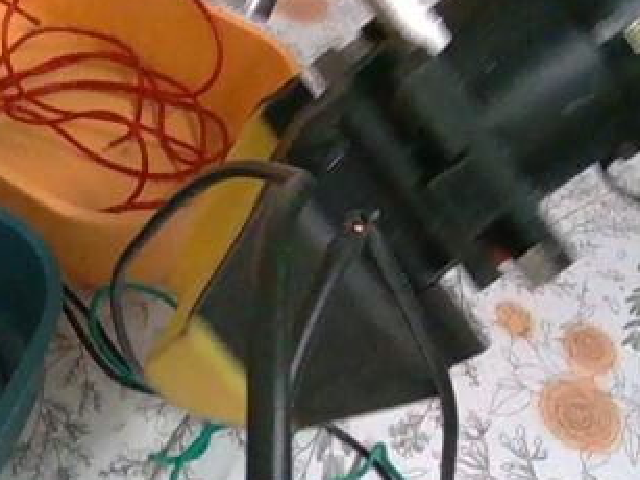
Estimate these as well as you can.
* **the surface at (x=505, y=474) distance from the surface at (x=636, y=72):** 22 cm
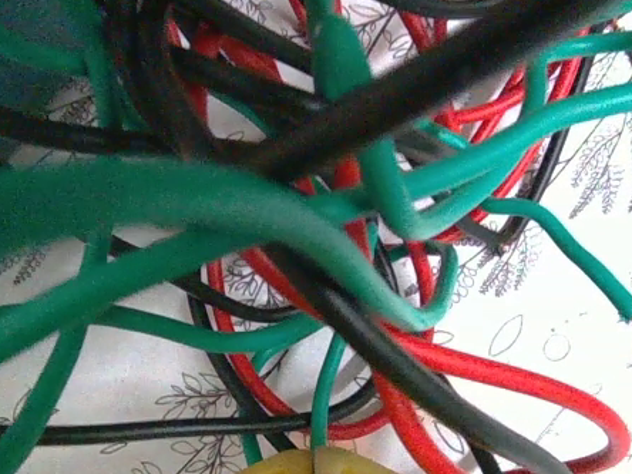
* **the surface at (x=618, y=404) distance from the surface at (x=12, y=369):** 13 cm
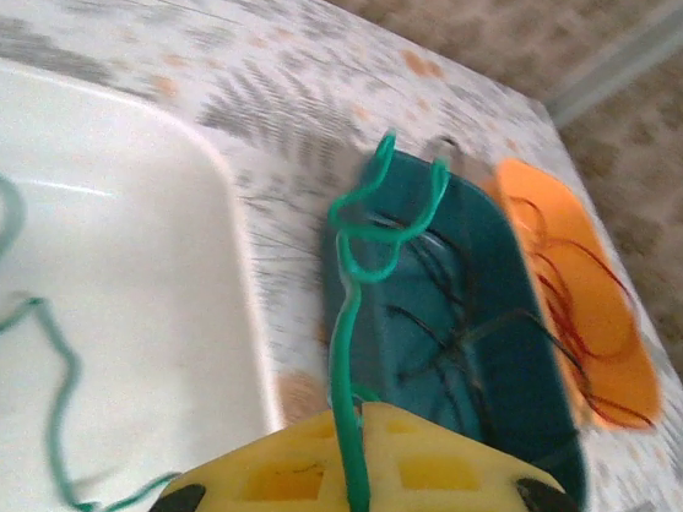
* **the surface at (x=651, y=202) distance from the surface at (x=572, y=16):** 30 cm
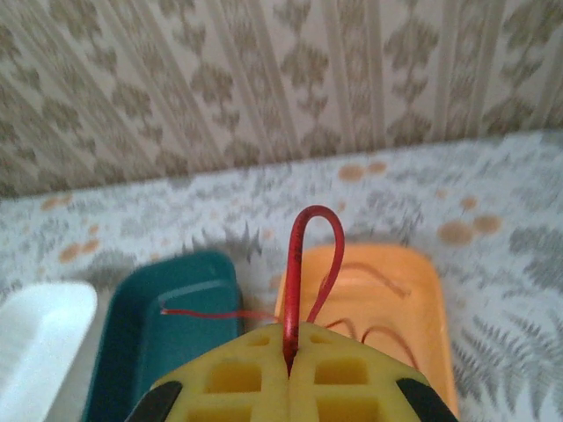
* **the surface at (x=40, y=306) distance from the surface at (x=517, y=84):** 74 cm
